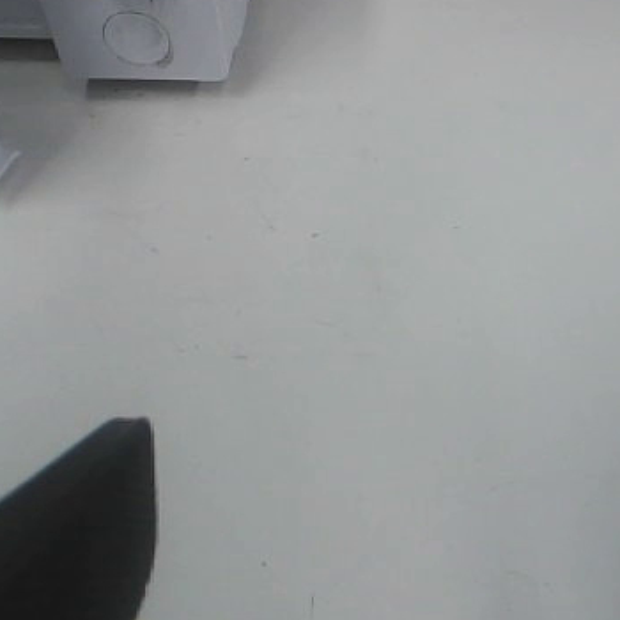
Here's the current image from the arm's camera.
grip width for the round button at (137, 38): 3.4 centimetres
